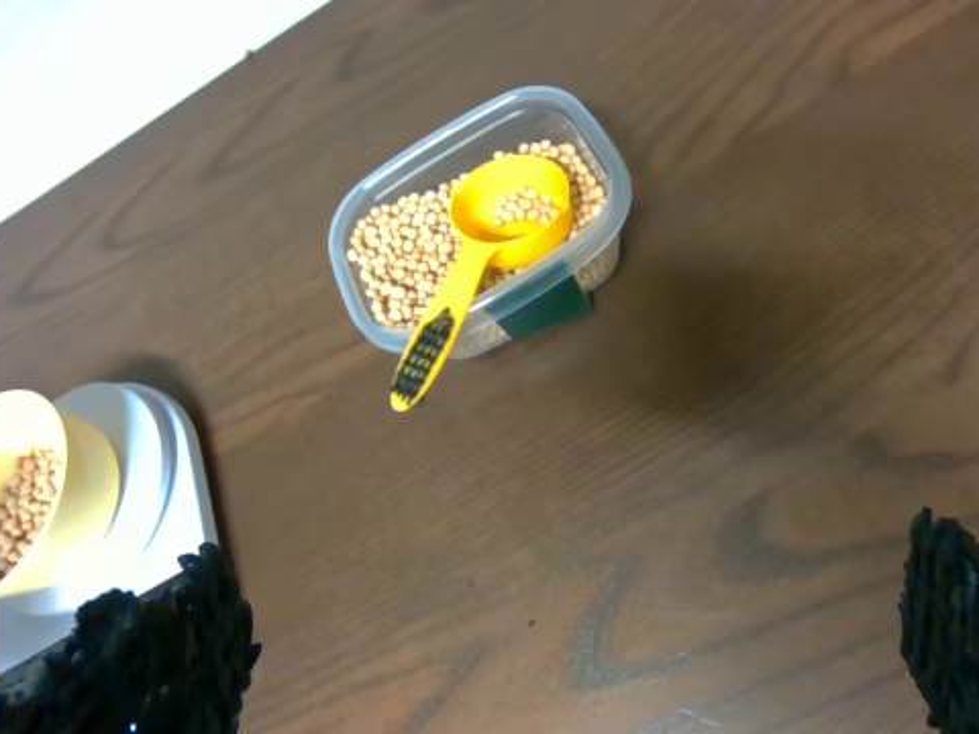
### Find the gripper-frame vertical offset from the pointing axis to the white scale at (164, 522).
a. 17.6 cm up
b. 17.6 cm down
b

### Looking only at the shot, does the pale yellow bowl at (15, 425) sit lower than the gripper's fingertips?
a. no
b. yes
a

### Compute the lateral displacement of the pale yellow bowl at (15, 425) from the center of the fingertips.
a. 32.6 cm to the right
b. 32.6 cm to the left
b

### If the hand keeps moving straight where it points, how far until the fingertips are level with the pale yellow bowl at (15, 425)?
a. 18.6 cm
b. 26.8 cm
b

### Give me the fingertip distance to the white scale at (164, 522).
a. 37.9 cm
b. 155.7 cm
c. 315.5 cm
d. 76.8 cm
a

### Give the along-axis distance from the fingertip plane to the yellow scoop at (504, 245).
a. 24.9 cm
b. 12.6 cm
a

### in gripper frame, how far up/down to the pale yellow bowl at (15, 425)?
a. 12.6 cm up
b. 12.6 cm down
b

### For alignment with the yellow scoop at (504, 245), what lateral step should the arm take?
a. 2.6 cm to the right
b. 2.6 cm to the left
b

